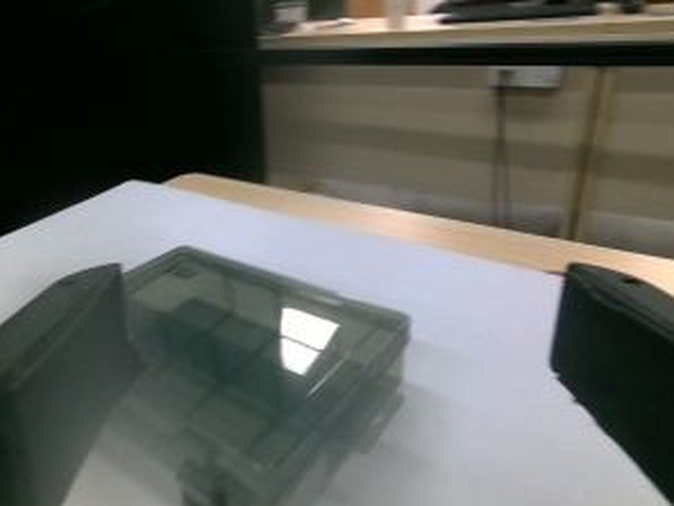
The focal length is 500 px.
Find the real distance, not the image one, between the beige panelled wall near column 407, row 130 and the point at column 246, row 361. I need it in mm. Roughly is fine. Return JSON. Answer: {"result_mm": 1425}
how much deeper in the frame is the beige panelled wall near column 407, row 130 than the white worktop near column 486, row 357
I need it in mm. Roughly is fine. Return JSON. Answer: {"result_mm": 1281}
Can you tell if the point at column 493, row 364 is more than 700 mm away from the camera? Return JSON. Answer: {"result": false}
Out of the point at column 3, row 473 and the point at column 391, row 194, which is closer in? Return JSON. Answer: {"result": "point at column 3, row 473"}
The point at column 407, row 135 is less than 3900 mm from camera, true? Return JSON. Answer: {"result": true}
